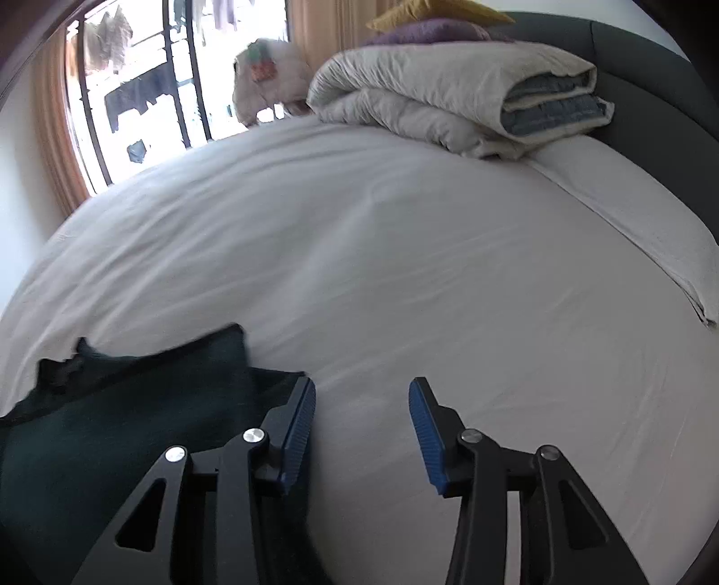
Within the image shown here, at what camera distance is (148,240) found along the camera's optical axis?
0.335 meters

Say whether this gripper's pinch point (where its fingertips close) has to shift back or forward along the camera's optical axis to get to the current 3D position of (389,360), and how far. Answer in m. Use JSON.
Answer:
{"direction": "forward", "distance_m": 0.057}

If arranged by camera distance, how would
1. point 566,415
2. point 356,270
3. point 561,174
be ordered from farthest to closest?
point 561,174 → point 356,270 → point 566,415

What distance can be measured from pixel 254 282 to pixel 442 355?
0.178 metres

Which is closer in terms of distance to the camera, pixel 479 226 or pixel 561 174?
pixel 479 226

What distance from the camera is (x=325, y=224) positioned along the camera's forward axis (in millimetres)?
310

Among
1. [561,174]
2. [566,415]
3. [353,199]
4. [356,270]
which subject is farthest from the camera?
[561,174]

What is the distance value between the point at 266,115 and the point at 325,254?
190.9 cm

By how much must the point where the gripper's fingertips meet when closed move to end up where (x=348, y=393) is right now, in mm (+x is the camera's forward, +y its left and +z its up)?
(41, 9, -14)

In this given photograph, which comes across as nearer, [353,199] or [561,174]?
[353,199]

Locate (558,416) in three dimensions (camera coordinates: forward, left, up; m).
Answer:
(0.145, -0.135, -0.070)

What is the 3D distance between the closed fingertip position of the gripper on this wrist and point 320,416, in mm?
47

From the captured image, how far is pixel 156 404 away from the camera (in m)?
0.155

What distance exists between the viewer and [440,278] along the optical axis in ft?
0.788

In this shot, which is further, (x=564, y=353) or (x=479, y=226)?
(x=479, y=226)

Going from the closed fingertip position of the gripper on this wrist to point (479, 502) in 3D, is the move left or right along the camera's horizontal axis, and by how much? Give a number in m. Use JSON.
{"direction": "right", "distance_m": 0.026}

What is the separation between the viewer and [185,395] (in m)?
0.161

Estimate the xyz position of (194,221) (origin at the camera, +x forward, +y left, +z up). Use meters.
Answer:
(0.352, 0.255, 0.141)

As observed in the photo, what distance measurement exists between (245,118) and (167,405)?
6.376ft

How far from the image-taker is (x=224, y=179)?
1.550 ft

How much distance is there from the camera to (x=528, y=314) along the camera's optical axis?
208 millimetres

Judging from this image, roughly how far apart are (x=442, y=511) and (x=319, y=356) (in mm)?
128

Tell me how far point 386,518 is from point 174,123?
258.3 cm

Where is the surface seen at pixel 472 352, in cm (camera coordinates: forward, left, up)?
(18.7, -8.0, -2.8)

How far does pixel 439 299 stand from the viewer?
0.223 m

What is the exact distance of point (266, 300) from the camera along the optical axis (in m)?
0.229

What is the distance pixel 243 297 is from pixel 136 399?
132 mm
